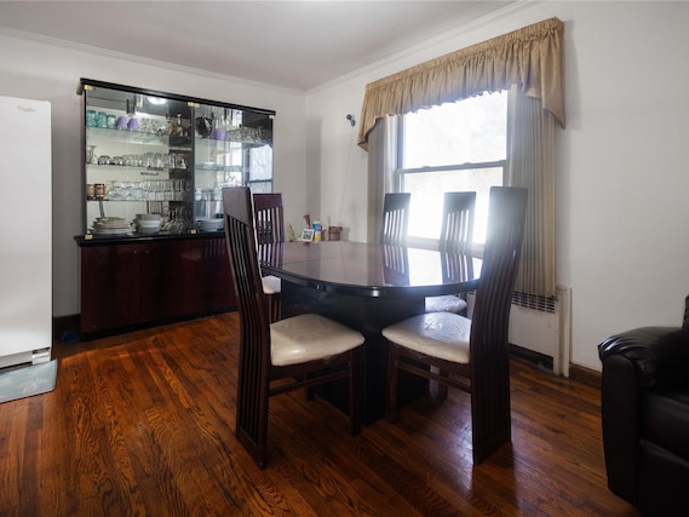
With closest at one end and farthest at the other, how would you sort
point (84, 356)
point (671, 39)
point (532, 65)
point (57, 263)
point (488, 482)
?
point (488, 482)
point (671, 39)
point (532, 65)
point (84, 356)
point (57, 263)

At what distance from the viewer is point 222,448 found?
1842 millimetres

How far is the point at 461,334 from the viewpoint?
5.93ft

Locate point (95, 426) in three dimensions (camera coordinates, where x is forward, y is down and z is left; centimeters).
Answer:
(204, 83, 122)

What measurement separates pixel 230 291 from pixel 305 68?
2.38 m

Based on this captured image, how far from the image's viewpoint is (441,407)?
7.16 ft

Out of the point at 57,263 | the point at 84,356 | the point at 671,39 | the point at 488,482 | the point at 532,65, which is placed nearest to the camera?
the point at 488,482

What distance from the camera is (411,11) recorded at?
9.37ft

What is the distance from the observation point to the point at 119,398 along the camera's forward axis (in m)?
2.33

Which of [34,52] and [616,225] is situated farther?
[34,52]

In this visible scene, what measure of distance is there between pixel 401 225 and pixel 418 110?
1.04 m

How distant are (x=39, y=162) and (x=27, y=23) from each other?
4.22 feet

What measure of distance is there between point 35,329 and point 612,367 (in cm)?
339

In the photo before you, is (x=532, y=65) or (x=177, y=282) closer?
(x=532, y=65)

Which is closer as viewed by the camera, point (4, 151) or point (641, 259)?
point (641, 259)

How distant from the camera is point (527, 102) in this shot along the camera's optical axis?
8.58 ft

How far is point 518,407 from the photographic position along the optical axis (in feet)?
7.13

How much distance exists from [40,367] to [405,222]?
9.10 ft

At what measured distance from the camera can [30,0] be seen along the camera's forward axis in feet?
9.22

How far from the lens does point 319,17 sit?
2.96m

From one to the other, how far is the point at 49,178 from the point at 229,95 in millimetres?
2225

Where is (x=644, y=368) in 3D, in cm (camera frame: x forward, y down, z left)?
(129, 36, -99)

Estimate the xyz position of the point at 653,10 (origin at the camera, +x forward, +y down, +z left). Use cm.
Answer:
(210, -133, -166)
